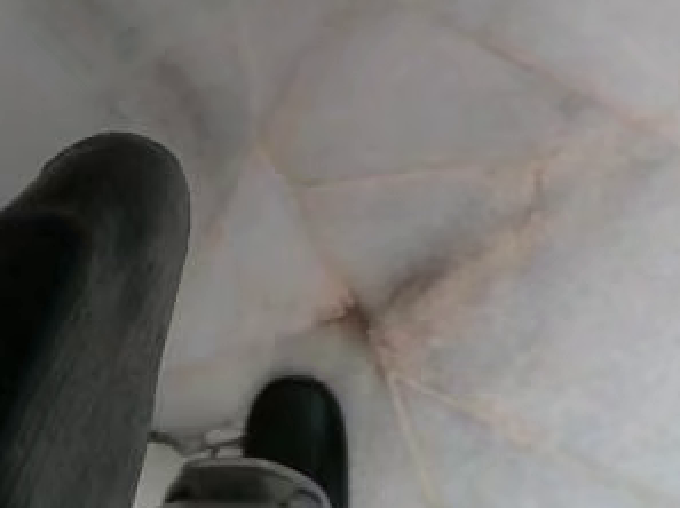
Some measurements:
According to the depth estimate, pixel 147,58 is 0.65 m from the camera.
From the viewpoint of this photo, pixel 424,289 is 0.64 m away.
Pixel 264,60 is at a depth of 0.65 m.
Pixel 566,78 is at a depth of 0.64 m.
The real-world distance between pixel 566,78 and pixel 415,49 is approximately 0.11 m.
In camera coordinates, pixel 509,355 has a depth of 0.64 m.
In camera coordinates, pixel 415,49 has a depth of 0.65 m.
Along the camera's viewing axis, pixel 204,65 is 0.65 m out.
